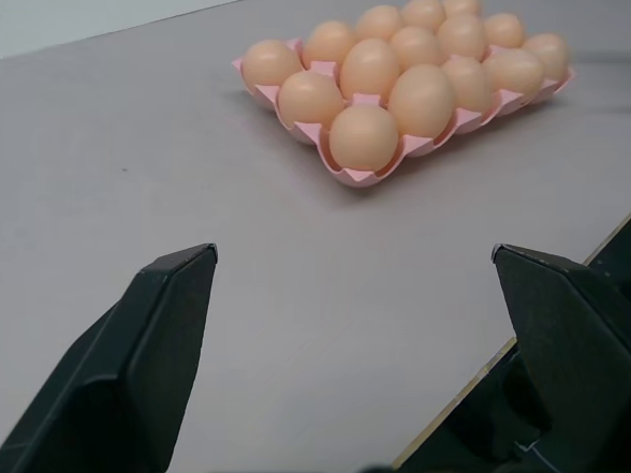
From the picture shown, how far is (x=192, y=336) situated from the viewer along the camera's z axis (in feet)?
0.28

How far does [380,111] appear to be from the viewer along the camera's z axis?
0.23 m

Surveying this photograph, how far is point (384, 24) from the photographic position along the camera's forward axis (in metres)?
0.29

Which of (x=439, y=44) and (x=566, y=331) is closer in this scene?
(x=566, y=331)

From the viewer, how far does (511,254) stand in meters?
0.10

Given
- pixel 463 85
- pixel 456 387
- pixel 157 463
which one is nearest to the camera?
pixel 157 463

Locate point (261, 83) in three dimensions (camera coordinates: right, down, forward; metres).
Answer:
(-0.033, -0.093, 0.256)

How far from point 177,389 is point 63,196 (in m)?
0.19

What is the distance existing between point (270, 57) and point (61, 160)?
13.7cm

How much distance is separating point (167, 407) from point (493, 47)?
0.33 meters

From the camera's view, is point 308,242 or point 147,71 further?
point 147,71

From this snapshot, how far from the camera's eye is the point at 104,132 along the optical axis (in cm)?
26.1

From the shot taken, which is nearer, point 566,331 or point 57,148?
point 566,331

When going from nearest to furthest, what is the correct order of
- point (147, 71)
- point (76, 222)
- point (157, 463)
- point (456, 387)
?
1. point (157, 463)
2. point (456, 387)
3. point (76, 222)
4. point (147, 71)

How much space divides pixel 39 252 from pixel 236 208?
0.10 meters

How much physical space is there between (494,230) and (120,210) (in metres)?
0.21

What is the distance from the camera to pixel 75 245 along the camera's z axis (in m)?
0.21

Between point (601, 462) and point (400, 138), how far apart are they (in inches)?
7.87

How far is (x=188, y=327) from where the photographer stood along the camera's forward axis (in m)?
0.08

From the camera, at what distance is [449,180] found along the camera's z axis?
0.27m

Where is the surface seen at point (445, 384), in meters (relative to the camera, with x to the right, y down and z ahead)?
(0.057, 0.065, 0.184)

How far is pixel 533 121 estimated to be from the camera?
12.49 inches

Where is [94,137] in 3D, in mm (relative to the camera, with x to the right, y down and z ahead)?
(-135, -60, 256)
